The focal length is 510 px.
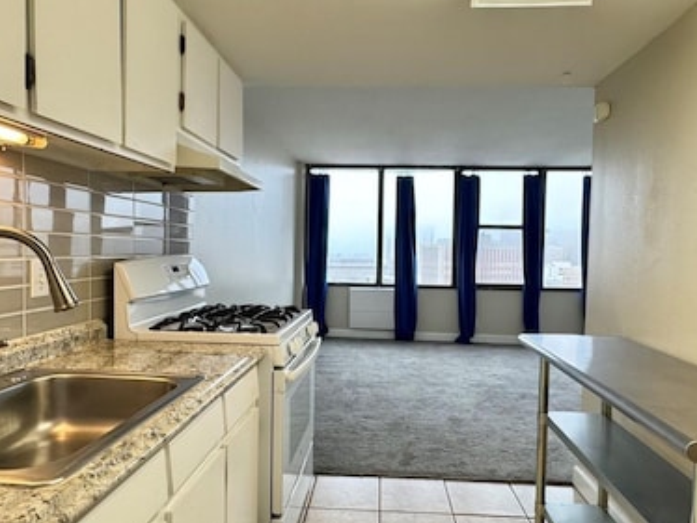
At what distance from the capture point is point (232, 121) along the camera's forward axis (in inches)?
101

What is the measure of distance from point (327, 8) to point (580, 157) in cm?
497

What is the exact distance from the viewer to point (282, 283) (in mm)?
5948

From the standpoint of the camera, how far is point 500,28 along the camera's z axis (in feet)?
6.50

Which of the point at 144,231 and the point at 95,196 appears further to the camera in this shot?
the point at 144,231

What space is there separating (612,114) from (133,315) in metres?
2.38

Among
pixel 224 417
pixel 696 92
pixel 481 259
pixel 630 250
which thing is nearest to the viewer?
pixel 224 417

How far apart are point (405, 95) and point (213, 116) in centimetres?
181

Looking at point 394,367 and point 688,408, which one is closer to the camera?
point 688,408

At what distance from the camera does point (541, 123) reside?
14.4 ft

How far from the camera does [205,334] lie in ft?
6.49

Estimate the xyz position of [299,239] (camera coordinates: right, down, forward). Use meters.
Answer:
(-0.67, -0.30, 6.99)

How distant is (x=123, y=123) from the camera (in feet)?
4.99

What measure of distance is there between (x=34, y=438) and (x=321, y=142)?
179 inches

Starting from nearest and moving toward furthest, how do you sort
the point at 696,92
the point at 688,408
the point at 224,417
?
the point at 688,408
the point at 224,417
the point at 696,92

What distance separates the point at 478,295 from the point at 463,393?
8.81 feet

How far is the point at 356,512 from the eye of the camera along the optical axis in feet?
8.12

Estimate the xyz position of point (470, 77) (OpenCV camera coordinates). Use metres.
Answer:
(0.61, -0.92, 2.58)

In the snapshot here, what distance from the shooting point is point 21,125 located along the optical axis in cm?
117

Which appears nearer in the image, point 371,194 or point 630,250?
point 630,250

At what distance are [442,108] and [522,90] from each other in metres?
0.69

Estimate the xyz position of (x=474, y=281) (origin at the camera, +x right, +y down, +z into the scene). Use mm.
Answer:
(1714, 285, 6946)

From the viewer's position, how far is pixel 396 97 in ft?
12.2
